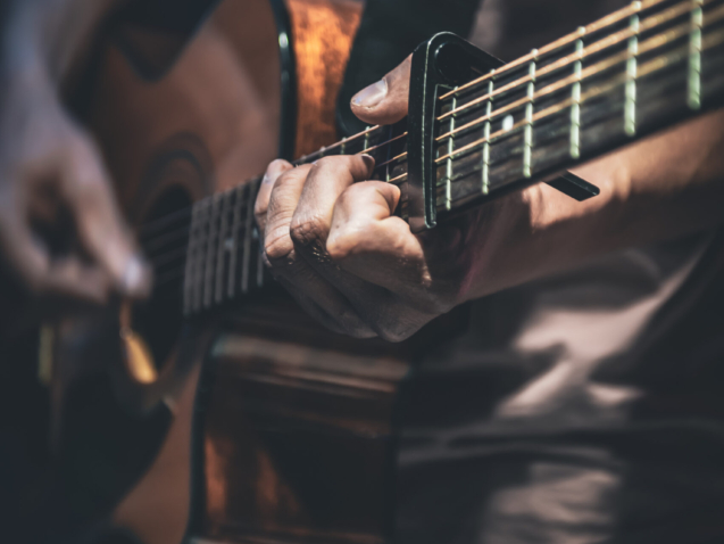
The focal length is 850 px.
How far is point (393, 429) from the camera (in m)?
0.355
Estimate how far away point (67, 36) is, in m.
0.606
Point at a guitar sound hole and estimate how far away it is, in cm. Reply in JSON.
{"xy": [165, 273], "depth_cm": 45.1}
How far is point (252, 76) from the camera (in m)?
0.385
